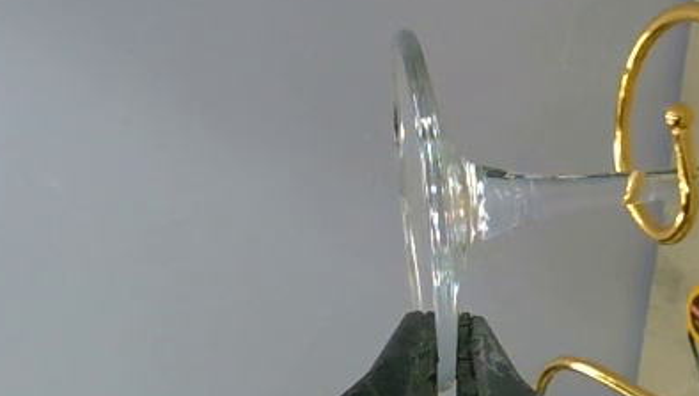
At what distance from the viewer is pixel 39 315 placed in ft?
2.304

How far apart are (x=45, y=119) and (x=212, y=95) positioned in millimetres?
131

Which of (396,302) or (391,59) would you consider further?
(396,302)

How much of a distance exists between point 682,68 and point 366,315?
1.271 ft

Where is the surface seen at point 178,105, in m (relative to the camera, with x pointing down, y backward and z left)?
(-0.077, -0.665, 0.139)

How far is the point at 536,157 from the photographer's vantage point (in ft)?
2.368

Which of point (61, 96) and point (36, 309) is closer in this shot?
point (61, 96)

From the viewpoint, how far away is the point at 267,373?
75.0cm

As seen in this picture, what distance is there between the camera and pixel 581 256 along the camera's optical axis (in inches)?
29.97

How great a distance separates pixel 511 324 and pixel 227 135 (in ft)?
1.105

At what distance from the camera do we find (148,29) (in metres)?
0.645

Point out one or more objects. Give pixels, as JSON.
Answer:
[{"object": "wine glass", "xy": [421, 178]}]

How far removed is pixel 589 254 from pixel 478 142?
0.173 m

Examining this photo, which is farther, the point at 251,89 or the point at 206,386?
the point at 206,386

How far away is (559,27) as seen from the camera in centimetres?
68.7

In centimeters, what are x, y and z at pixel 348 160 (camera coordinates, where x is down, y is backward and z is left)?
(-3.3, -69.8, -0.1)

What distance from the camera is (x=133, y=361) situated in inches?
28.61

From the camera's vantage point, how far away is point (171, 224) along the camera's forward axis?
27.32 inches
